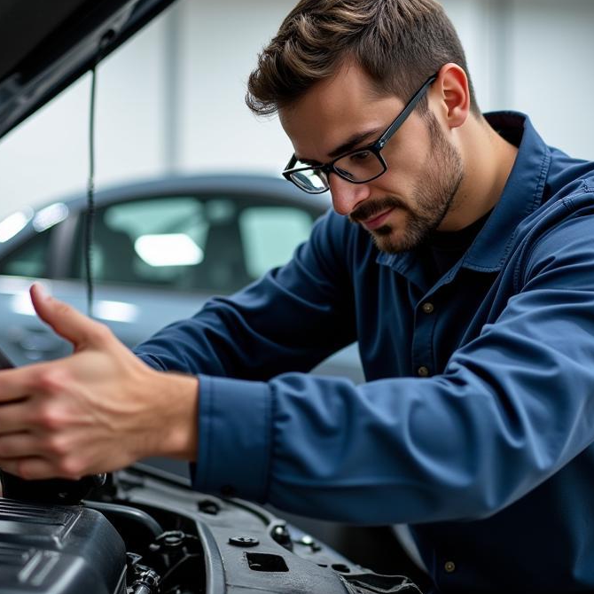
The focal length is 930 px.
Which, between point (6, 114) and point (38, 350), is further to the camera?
point (38, 350)

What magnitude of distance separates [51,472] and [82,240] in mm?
2247

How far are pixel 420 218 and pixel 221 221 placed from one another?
1.74 m

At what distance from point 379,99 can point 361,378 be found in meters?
1.35

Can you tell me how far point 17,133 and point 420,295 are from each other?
7.72m

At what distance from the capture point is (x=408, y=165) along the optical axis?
1.36m

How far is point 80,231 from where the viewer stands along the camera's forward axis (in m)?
3.04

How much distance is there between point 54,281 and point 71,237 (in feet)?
0.52

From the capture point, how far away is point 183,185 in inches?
122

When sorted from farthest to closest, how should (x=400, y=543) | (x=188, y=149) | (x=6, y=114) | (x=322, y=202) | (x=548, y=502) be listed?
(x=188, y=149)
(x=322, y=202)
(x=400, y=543)
(x=6, y=114)
(x=548, y=502)

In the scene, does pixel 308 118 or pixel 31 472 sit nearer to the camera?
pixel 31 472

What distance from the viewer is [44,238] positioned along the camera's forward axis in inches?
119

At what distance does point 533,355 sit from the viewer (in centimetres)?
97

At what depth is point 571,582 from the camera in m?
1.21

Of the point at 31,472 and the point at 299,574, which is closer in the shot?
the point at 31,472

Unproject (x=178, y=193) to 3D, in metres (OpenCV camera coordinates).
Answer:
(-0.40, -0.34, 3.10)

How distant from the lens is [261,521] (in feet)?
5.11

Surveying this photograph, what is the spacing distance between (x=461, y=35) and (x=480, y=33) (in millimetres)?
328

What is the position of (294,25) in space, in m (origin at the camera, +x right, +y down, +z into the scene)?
(0.00, -0.41, 1.40)

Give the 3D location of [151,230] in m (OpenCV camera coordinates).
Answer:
(-0.49, -0.22, 3.10)

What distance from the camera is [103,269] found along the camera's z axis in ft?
10.1

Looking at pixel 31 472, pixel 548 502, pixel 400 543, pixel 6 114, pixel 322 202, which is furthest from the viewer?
pixel 322 202

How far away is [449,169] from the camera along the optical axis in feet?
4.61
